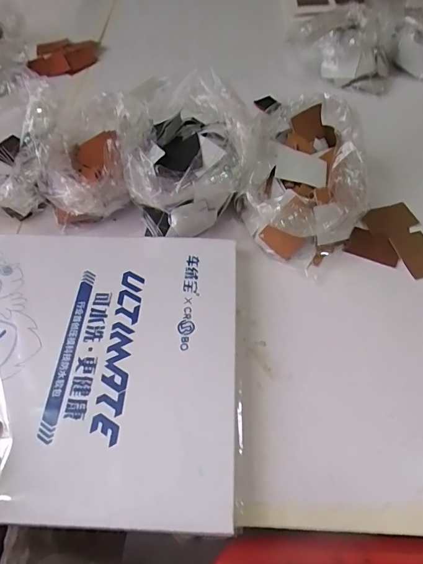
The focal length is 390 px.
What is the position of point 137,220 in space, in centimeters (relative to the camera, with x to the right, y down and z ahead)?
(-10.7, -8.9, 56.5)

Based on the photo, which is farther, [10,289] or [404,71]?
[404,71]

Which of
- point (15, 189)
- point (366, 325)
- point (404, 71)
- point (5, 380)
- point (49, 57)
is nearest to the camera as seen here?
point (5, 380)

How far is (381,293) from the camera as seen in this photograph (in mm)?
460

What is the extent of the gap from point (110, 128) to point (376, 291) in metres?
0.445

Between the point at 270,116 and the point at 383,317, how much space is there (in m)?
0.299

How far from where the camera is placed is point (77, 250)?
477mm

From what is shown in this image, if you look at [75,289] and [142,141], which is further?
[142,141]

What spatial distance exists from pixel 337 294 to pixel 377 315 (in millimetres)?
50

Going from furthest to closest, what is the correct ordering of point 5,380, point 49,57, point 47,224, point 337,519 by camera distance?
point 49,57 → point 47,224 → point 5,380 → point 337,519

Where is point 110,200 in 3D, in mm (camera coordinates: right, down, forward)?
(-133, -108, 517)

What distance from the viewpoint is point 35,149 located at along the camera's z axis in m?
0.514

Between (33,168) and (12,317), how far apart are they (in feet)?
0.671

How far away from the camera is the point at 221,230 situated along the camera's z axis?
525 millimetres

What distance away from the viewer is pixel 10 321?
0.424m

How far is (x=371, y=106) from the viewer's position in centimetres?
67.3

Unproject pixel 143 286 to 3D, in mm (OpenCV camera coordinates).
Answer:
(-77, 5, 446)

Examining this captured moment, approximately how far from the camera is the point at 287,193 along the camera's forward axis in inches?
18.41

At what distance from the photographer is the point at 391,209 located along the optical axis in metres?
0.532

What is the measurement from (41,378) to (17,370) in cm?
3.0

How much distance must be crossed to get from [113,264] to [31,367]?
0.463ft

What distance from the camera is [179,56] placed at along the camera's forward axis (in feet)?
3.362
